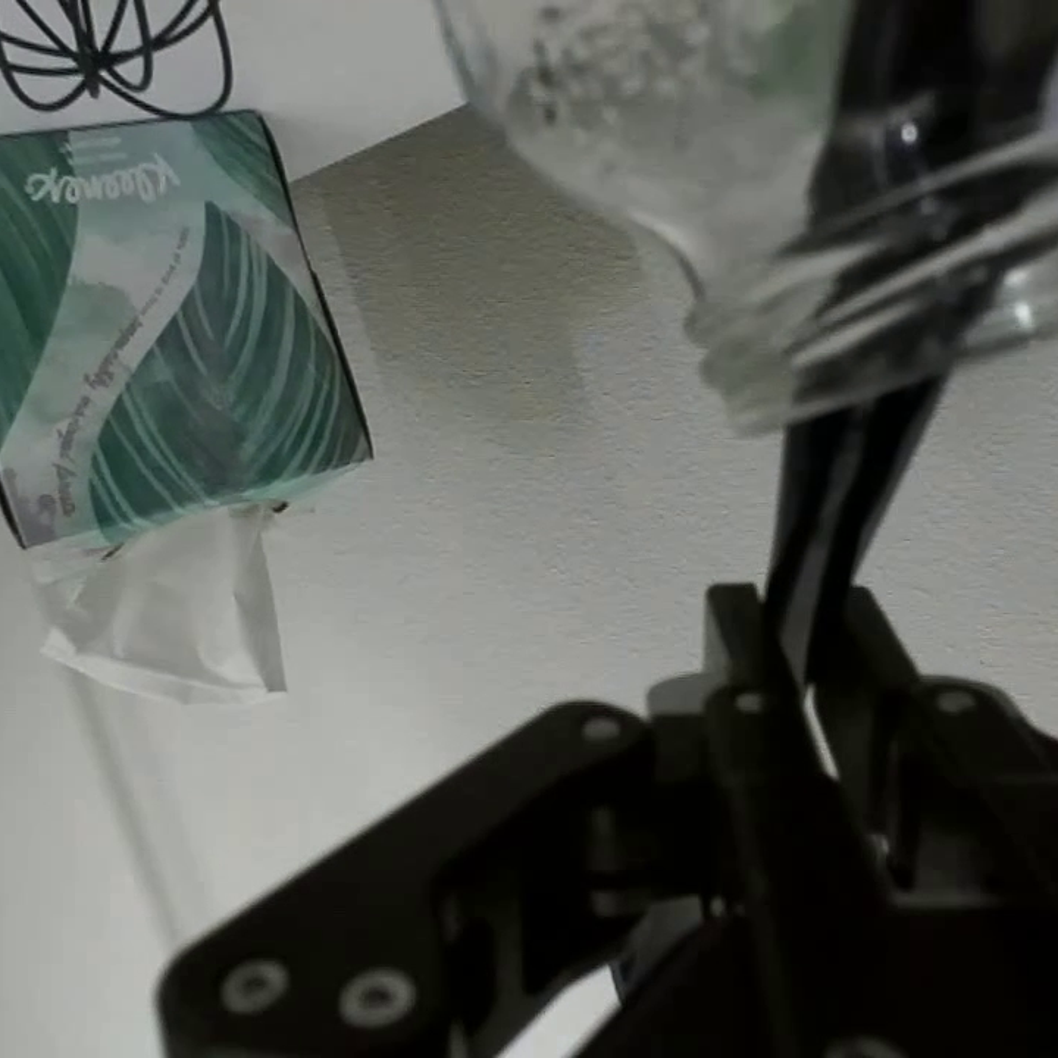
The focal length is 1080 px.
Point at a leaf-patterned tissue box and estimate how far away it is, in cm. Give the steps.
Pixel: (150, 365)
Endpoints: (82, 129), (193, 511)
Size in pixels = √((193 − 82)² + (511 − 129)²) = 398 px
Physical size ≈ 12.4 cm
Distance from the camera = focal length × physical size / size in pixels = 1080 × 12.4 / 398 = 33.6 cm
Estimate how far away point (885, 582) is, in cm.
60.4
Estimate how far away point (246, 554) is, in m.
0.377
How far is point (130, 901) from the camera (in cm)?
72.8
